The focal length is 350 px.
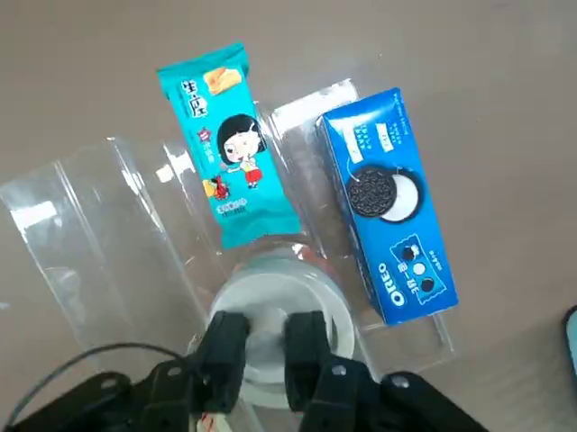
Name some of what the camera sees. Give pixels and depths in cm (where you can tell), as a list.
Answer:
- blue biscuit box [389, 205]: 26.4 cm
- teal snack packet [226, 145]: 21.4 cm
- clear plastic rack [91, 234]
- glass cookie jar [308, 256]
- metal lid [271, 310]: 15.6 cm

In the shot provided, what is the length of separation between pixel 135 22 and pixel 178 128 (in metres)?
0.103

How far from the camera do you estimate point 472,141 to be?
342 millimetres

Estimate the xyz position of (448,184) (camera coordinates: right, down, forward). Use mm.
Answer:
(157, -36, 347)

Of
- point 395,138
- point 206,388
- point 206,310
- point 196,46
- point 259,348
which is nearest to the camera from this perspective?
point 206,388

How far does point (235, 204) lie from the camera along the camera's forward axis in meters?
0.220

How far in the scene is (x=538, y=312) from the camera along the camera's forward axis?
0.367 meters

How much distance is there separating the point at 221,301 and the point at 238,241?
0.079m

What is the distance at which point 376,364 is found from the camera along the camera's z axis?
37.0 centimetres

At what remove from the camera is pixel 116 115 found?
32.9 cm

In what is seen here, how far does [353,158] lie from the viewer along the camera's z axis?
259 millimetres

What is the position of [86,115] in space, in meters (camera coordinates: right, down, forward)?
(-0.195, -0.099, 0.328)

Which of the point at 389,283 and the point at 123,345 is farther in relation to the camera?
the point at 123,345

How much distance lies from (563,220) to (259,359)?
36.1cm

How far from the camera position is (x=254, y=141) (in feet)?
0.703

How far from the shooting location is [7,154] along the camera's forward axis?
0.330 meters

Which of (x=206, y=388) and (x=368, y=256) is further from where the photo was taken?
(x=368, y=256)

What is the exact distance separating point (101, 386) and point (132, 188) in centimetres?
27.7
